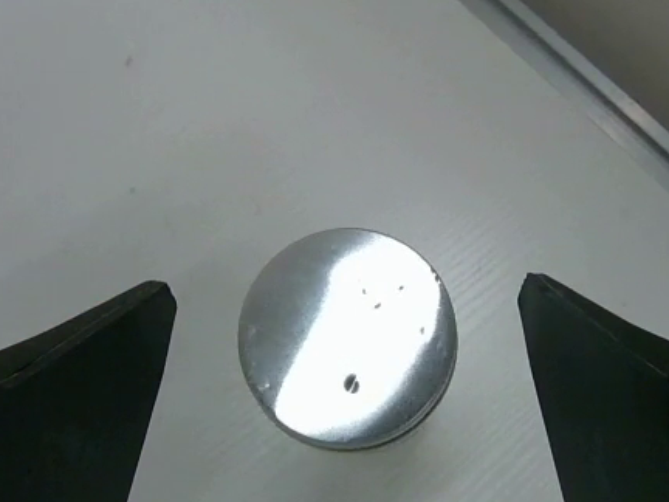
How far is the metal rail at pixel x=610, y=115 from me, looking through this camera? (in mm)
Roughly 348 millimetres.
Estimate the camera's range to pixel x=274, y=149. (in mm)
Roughly 349 millimetres.
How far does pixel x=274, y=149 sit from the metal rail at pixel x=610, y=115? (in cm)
Roughly 19.9 centimetres.
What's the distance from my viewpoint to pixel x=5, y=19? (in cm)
Roughly 39.8 centimetres.
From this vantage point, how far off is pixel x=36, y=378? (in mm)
Roughly 93 millimetres.
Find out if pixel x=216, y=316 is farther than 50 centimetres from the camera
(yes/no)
No.
